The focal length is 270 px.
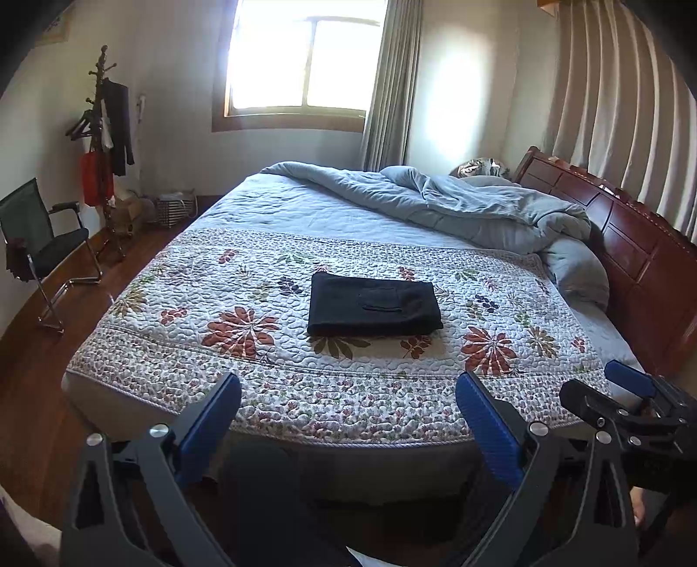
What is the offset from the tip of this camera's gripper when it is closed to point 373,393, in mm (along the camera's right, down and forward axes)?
(50, 156, 373)

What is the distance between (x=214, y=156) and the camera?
79.38 inches

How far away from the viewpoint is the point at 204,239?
0.910 metres

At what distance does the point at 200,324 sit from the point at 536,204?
150.6cm

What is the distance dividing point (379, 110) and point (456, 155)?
831mm

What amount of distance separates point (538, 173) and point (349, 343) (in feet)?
6.228

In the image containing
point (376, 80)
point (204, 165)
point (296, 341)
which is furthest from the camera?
point (204, 165)

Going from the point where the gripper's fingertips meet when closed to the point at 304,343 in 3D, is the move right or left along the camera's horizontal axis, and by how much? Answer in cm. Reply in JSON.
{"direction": "left", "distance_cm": 9.6}

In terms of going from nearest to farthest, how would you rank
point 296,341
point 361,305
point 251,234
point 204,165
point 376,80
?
point 296,341 → point 361,305 → point 251,234 → point 376,80 → point 204,165

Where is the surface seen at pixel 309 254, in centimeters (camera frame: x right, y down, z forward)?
(-13.4, -14.6, 91.9)

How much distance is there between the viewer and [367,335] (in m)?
0.620

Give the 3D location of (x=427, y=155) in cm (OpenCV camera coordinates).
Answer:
(68.9, -122.7, 203.1)

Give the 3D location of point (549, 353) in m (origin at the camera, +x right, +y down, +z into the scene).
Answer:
(0.585, 0.165, 0.600)

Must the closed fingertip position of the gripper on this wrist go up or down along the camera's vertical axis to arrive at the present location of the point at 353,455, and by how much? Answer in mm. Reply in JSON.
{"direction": "down", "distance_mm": 251}

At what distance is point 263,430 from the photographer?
41.0 cm

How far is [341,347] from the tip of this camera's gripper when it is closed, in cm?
46.2

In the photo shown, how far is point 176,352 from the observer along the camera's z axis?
497 mm

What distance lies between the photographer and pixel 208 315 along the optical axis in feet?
1.942

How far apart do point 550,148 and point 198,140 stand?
288.1 centimetres

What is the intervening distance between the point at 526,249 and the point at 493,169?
1.291m

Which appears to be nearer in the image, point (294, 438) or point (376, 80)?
point (294, 438)

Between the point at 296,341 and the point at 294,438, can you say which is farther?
the point at 296,341

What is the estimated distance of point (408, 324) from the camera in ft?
2.015

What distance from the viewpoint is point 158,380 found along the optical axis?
42.6 centimetres

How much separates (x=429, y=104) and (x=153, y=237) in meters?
2.649

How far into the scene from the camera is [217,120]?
71.14 inches
